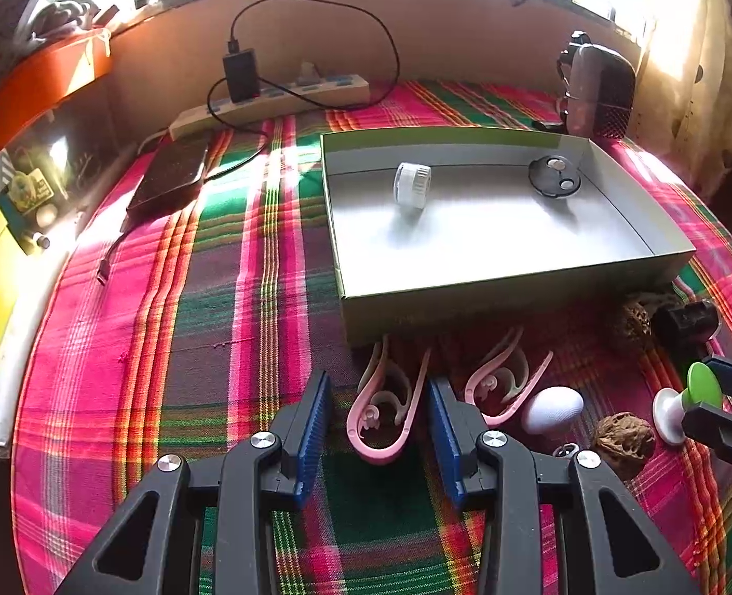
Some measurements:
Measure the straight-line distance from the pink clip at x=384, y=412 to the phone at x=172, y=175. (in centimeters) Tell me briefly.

About 25.9 centimetres.

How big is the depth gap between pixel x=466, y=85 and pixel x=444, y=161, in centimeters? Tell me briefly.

Close to 19.5 centimetres.

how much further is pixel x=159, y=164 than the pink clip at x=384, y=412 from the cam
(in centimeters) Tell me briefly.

Estimated 13.6 centimetres.

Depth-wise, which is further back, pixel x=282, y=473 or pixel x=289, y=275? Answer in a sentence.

The farther one is pixel x=289, y=275.

